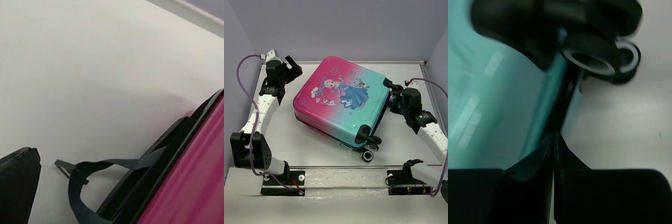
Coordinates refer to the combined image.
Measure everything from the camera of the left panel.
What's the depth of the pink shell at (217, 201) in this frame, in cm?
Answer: around 20.0 cm
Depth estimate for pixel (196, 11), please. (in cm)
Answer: around 53.4 cm
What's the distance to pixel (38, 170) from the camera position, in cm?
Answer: around 15.6 cm
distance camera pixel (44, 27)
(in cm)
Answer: around 42.1 cm
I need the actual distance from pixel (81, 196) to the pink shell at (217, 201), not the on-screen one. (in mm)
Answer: around 208 mm
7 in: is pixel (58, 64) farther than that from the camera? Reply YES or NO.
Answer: YES
